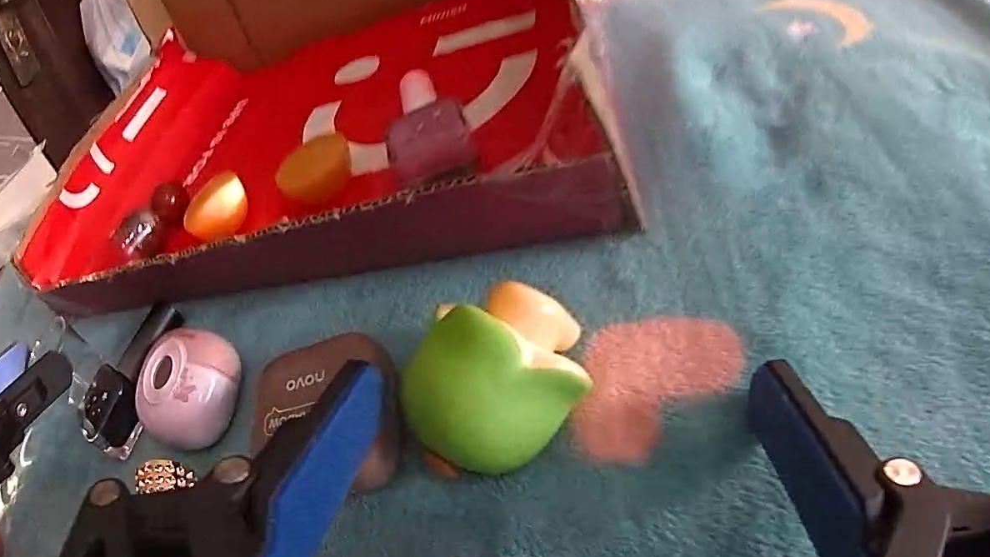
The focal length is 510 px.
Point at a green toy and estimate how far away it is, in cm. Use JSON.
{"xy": [482, 389], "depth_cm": 10.6}
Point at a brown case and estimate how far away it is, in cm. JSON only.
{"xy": [302, 389], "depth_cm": 12.7}
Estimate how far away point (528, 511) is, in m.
0.11
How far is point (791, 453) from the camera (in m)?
0.09
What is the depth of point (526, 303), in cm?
11.7
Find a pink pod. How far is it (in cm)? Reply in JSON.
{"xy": [186, 386], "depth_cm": 13.2}
